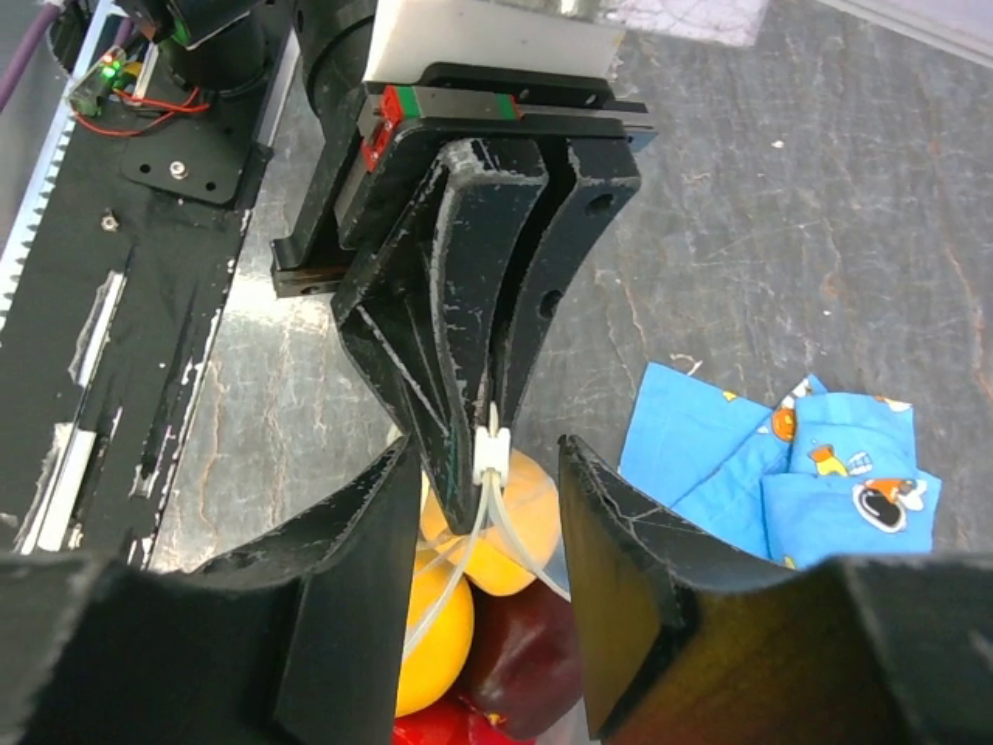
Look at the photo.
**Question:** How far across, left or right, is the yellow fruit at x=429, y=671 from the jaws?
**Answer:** 0.026 metres left.

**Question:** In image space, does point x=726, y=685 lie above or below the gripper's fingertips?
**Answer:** Below.

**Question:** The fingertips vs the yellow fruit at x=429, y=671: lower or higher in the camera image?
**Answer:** Higher.

